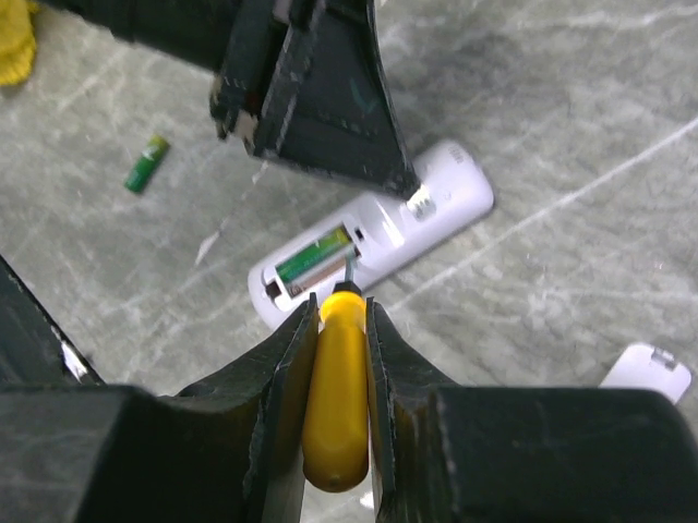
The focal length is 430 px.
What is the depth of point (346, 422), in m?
0.099
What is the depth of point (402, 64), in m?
0.256
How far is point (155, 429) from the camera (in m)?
0.042
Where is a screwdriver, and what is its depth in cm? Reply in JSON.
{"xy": [335, 427], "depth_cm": 9.7}
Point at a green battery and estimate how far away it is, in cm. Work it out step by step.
Position in the image: (156, 149)
Edges: (130, 190), (163, 139)
Span in the image = √((163 − 130)² + (190 − 139)²) = 61 px
Physical span ≈ 4.3 cm
Distance from the camera = focal length × physical span ÷ span in the image = 430 × 4.3 ÷ 61 = 30.3 cm
